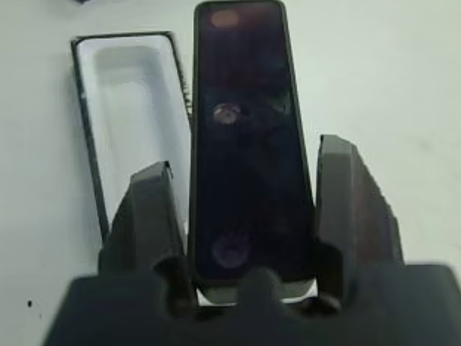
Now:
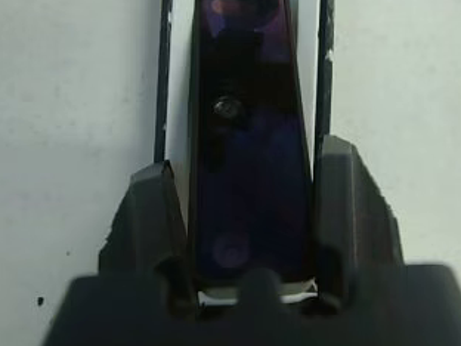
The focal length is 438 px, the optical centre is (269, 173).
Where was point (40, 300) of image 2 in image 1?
[29, 303]
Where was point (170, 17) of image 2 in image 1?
[85, 96]
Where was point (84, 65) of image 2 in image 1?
[29, 144]
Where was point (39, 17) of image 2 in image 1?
out of view
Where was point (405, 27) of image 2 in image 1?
hidden
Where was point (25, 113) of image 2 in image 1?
out of view
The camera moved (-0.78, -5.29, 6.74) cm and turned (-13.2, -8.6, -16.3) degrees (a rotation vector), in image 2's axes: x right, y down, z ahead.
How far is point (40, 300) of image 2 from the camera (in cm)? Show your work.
Match in image 1: (29, 303)
Lens distortion: small
With the camera's turn undone = (29, 303) rotated by (13.2, 8.6, 16.3) degrees = (102, 138)
Disparity in y = 138 - 300 = -162 px
Pixels from centre = 138 - 173 = -35 px
Depth = (focal length * move down - pixels from centre * move ahead) / disparity = (438 * (-5.29) - (-35) * 6.74) / (-162) = (-2317.02 - (-235.9)) / (-162) = -2081.12 / (-162) = 12.8 cm
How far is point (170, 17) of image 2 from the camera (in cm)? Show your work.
Match in image 1: (85, 96)
Lens distortion: small
With the camera's turn undone = (85, 96) rotated by (13.2, 8.6, 16.3) degrees = (190, -49)
Disparity in y = -49 - 17 = -66 px
Pixels from centre = -49 - 173 = -222 px
Depth = (focal length * move down - pixels from centre * move ahead) / disparity = (438 * (-5.29) - (-222) * 6.74) / (-66) = (-2317.02 - (-1496.28)) / (-66) = -820.74 / (-66) = 12.4 cm
